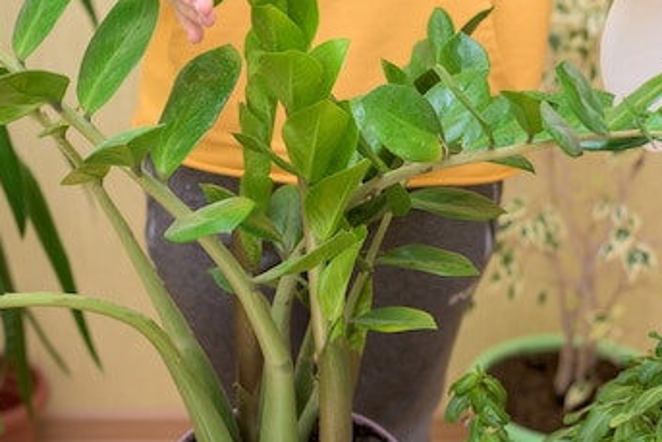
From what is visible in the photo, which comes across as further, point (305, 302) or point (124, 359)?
point (124, 359)

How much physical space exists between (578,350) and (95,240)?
84cm

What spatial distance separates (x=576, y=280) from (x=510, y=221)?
0.87ft

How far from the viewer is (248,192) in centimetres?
80

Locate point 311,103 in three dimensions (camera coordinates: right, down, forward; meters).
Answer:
(-0.01, -0.07, 0.71)

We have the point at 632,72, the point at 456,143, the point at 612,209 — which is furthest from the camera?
the point at 612,209

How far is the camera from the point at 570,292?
86.6 inches

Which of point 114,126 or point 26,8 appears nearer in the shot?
point 26,8

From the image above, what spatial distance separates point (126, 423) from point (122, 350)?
6.2 inches

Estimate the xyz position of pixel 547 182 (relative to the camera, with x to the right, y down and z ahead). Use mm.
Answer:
(365, -65, 2071)

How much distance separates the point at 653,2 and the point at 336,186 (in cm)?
34

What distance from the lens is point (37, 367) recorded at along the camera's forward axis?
86.6 inches

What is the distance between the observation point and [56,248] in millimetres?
1527

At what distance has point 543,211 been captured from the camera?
194 cm

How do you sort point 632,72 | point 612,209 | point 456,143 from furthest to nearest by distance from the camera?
point 612,209
point 632,72
point 456,143

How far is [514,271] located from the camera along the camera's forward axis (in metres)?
2.00

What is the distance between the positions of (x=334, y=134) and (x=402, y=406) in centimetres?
58

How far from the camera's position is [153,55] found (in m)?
1.10

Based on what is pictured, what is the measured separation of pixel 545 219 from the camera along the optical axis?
1941 millimetres

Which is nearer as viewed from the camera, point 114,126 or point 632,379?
point 632,379

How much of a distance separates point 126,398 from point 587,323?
0.86 metres

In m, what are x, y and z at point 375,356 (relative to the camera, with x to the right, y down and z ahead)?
(0.04, 0.13, 1.18)

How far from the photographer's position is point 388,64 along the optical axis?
766 mm
